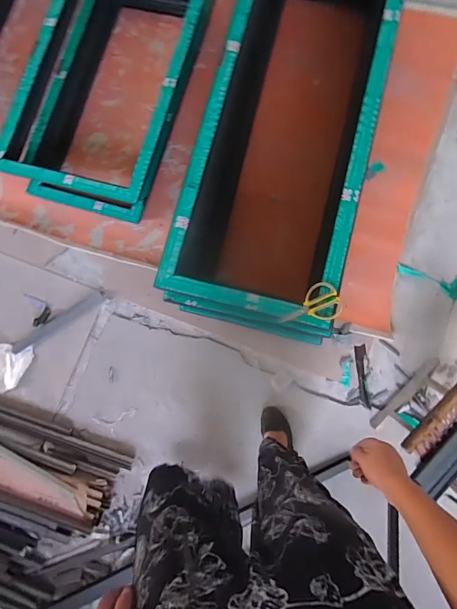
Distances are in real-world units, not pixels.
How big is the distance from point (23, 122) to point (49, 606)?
5.603 feet

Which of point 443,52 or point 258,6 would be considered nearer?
point 258,6

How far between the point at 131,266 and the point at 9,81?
0.987 meters

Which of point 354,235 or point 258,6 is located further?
point 354,235

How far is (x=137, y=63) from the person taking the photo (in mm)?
1529

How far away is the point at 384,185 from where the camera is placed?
1404 mm

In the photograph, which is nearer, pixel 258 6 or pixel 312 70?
pixel 258 6

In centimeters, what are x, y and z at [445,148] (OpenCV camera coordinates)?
(84.8, -61.1, 141.8)

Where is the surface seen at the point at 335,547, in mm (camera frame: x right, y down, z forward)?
(136, 308, 479)

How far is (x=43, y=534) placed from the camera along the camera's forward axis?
4.383ft

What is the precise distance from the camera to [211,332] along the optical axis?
4.581ft

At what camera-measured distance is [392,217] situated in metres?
1.382

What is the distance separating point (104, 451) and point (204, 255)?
2.608 ft

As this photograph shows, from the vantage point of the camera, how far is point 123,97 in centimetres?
145.0

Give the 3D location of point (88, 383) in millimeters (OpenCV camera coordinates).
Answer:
(-530, 298, 1403)

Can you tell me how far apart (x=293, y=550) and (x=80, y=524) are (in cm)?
108.3

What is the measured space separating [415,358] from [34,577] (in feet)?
4.987

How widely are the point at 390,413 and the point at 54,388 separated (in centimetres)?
122.7

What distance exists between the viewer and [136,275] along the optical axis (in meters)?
1.453

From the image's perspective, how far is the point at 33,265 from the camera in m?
1.474

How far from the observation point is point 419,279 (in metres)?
1.369
